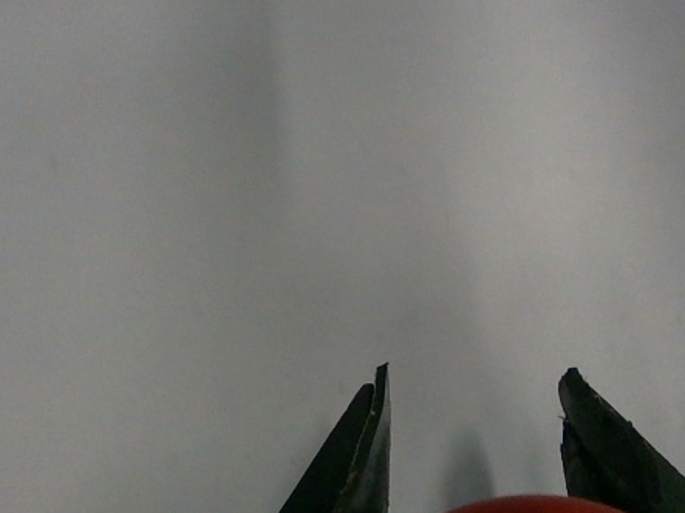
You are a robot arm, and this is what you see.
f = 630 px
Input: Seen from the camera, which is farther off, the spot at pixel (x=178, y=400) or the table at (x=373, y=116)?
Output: the table at (x=373, y=116)
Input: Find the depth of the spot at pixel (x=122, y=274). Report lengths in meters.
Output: 0.154 meters
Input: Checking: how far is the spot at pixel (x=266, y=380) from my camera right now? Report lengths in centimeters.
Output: 14.0 centimeters
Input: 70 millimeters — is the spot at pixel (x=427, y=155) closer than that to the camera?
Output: no
